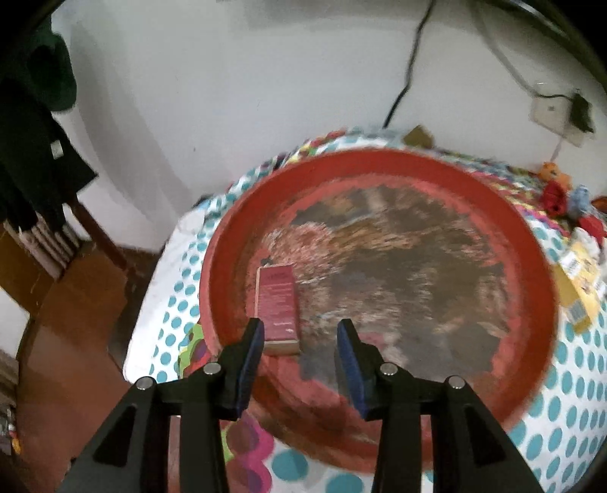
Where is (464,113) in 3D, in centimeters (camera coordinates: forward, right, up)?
(26.0, 28.0, 25.3)

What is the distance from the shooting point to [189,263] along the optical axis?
44.4 cm

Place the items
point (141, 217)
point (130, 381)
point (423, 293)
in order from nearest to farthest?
point (423, 293) < point (130, 381) < point (141, 217)

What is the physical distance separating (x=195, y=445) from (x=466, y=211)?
1.012 ft

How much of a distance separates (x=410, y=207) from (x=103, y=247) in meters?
0.959

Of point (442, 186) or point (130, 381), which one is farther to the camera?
point (130, 381)

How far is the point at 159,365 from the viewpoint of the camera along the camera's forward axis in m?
0.311

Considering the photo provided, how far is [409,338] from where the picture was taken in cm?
15.3

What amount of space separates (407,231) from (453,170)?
0.115m

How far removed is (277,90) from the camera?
0.340m

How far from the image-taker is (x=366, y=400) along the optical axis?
65mm

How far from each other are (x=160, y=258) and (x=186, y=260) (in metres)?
0.089

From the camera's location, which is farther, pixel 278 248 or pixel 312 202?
pixel 312 202

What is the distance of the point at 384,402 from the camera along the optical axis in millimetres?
64

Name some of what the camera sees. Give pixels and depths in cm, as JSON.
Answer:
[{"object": "dark red rectangular cardboard box", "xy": [276, 303], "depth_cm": 15.6}]

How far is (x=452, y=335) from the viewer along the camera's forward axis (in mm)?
145

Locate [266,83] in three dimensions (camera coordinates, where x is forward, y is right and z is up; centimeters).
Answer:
(33.2, -6.0, 32.7)

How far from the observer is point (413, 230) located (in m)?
0.216
